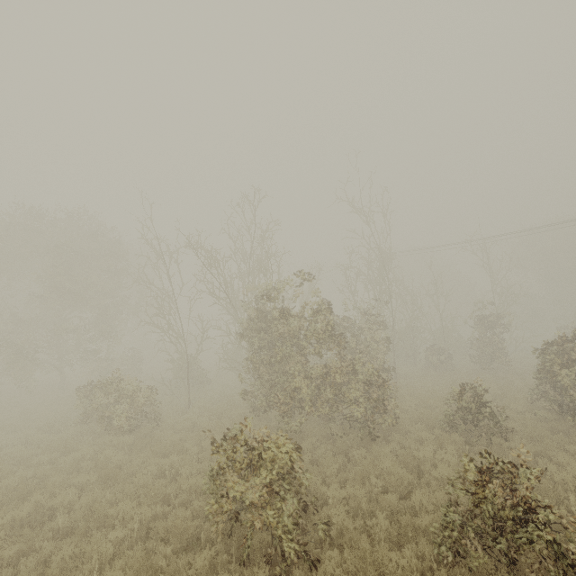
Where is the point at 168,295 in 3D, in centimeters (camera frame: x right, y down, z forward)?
(-683, 44, 1648)

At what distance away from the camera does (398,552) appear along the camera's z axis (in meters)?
5.39

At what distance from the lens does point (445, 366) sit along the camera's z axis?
22.6m

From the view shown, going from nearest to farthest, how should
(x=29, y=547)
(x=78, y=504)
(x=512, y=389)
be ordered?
(x=29, y=547) → (x=78, y=504) → (x=512, y=389)

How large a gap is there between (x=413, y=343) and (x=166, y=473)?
21257mm

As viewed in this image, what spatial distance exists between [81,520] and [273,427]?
6.49 m

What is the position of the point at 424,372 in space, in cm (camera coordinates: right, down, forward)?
(1039, 641, 2194)

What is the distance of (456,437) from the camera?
9742 millimetres

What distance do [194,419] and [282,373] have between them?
5.74 metres

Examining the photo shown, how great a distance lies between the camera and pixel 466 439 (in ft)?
35.6

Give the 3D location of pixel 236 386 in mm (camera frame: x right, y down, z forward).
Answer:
(-3832, 7298, 21328)

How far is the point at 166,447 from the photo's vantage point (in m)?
10.5

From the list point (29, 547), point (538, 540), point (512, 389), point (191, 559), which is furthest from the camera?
point (512, 389)

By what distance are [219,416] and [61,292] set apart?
14.5 metres

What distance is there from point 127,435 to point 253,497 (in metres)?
9.97

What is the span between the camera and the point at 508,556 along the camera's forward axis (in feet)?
14.9

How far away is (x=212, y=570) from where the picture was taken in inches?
219

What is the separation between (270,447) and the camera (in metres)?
5.58

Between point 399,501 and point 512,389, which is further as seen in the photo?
point 512,389

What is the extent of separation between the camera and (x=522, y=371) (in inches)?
766

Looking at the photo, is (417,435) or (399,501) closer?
(399,501)
